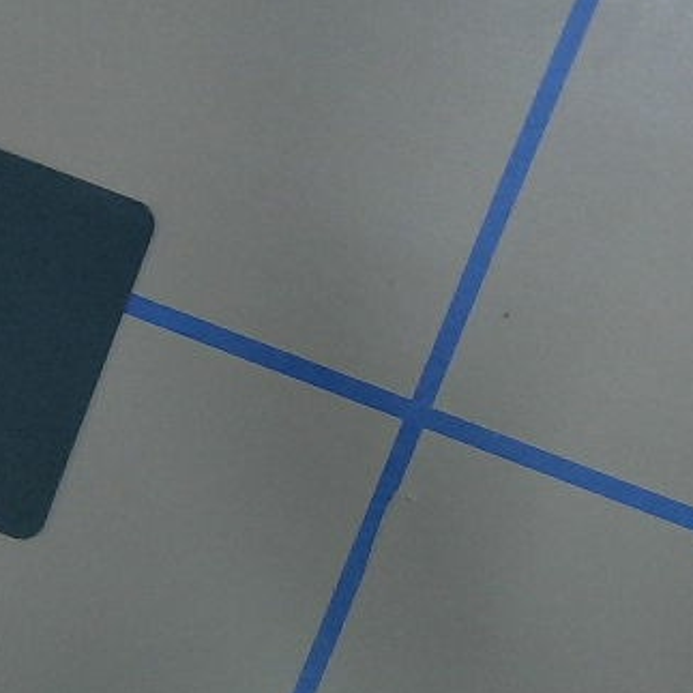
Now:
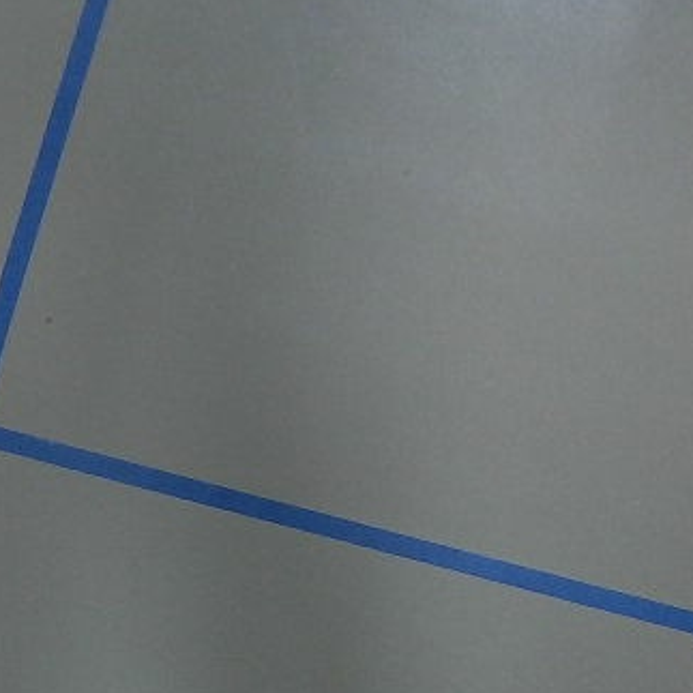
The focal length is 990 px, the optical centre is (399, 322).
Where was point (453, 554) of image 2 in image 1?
out of view
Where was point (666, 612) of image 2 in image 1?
out of view
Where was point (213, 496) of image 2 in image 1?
[641, 500]
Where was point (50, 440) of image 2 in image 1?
[494, 432]
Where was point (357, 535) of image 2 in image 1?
out of view
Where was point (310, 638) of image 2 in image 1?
out of view
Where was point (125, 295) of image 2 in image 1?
[579, 300]
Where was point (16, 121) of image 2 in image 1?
[493, 123]
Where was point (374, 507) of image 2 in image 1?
out of view
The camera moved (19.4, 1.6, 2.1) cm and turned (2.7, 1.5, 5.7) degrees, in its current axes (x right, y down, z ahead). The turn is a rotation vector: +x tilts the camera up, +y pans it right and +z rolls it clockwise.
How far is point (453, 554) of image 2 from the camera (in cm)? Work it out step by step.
Same point in image 1: out of view, so can't triangulate
Depth by eye: about 44.8 cm
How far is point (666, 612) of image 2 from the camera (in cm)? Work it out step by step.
Same point in image 1: out of view, so can't triangulate
Depth by eye: about 45.1 cm
